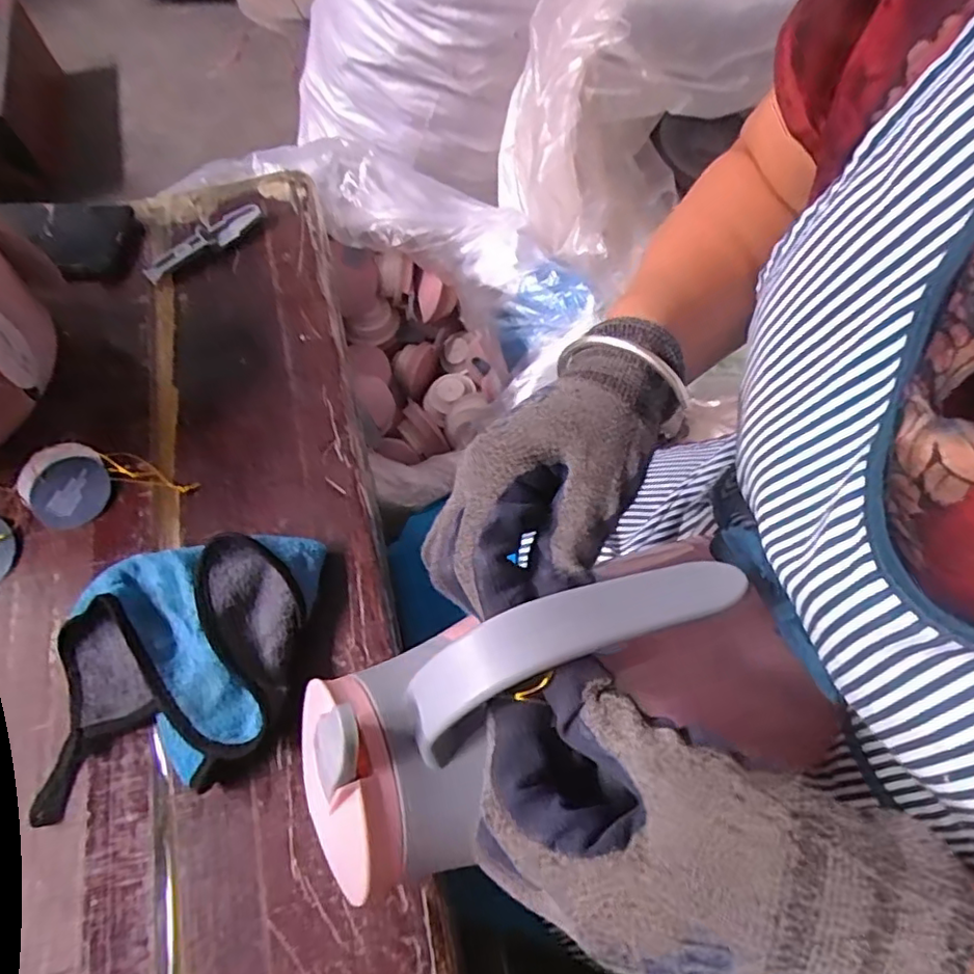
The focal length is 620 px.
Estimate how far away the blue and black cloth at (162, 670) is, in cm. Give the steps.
Edge pixels: (30, 824), (324, 545)
Real size: about 22.2 cm
Apparent size = sqrt((324 - 30)^2 + (824 - 545)^2) = 405 px
Distance from the camera = focal length * real size / apparent size = 620 * 22.2 / 405 = 34.0 cm
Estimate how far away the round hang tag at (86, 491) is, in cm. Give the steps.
Edge pixels: (50, 528), (196, 484)
Real size: about 10.2 cm
Apparent size = sqrt((196 - 50)^2 + (528 - 484)^2) = 152 px
Distance from the camera = focal length * real size / apparent size = 620 * 10.2 / 152 = 41.6 cm
